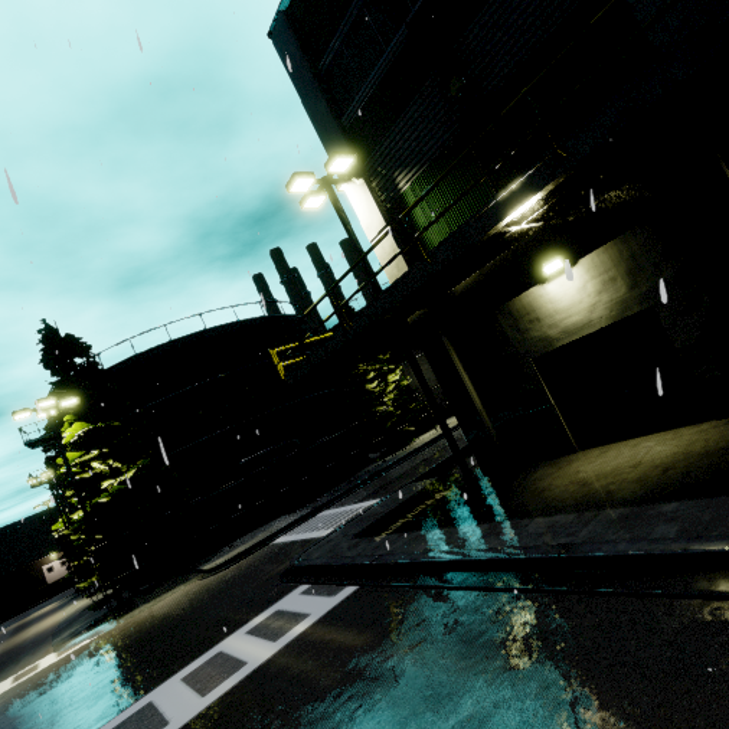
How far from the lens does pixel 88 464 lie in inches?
946

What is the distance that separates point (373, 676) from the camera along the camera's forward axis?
6.27 meters

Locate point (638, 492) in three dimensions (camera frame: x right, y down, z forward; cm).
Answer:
(425, 195, 687)

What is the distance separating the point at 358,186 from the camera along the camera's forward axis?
13.2 metres

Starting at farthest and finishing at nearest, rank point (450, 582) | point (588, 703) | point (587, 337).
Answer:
1. point (587, 337)
2. point (450, 582)
3. point (588, 703)

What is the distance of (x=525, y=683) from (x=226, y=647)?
7.83 m

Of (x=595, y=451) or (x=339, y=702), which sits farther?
(x=595, y=451)

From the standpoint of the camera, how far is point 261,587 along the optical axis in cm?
1419

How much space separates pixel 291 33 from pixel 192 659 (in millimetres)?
16637

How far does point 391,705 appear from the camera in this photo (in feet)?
18.0

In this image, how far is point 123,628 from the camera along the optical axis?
60.9 feet

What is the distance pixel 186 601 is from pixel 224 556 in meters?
4.60

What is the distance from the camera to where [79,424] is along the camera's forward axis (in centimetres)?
2324

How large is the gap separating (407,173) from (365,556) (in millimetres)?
9583

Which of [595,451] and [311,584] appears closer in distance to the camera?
[595,451]

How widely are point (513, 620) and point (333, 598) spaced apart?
16.9 feet

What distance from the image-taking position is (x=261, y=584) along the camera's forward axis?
47.7 ft

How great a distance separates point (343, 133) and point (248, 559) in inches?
661

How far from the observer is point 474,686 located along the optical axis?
5031 mm

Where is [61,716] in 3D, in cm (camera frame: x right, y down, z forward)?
(-687, 804, 1153)

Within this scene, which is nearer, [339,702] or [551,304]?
[339,702]

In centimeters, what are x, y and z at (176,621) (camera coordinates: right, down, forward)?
(-577, 797, 1528)

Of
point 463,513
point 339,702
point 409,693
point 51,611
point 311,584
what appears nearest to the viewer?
point 409,693
